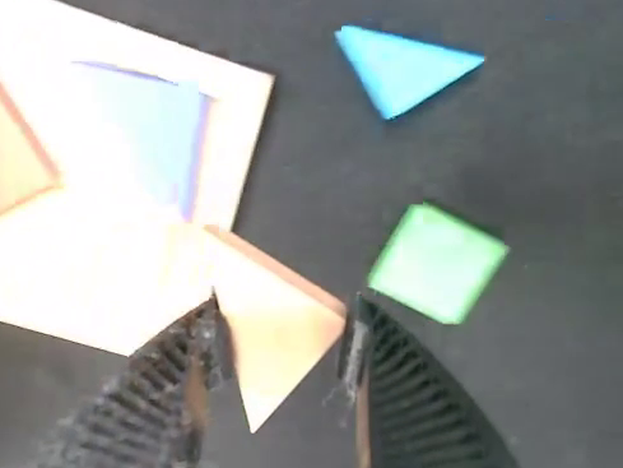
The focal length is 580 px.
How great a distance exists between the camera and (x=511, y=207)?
21.8cm

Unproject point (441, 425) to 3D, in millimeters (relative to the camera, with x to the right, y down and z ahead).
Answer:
(21, 30, 93)

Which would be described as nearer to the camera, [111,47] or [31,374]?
[111,47]

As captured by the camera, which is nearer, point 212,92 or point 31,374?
point 212,92

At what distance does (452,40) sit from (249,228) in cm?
9.8

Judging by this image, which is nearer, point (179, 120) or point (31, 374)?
point (179, 120)

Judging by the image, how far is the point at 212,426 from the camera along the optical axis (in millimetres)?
249

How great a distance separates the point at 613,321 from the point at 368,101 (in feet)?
0.438

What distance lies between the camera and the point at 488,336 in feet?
0.777

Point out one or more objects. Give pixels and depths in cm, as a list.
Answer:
- light blue triangle [405, 65]: 19.3 cm
- pale orange triangle [269, 328]: 12.5 cm
- green square [438, 263]: 21.2 cm

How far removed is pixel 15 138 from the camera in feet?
0.652

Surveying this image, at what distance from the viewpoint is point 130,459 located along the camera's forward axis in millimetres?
85

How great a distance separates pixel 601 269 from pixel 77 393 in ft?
0.711

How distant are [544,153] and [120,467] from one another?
18.1 centimetres

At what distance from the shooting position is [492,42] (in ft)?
0.651

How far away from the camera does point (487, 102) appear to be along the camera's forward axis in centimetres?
20.5

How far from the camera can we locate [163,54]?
0.195m

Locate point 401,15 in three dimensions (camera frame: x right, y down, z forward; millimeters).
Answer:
(30, -72, 195)
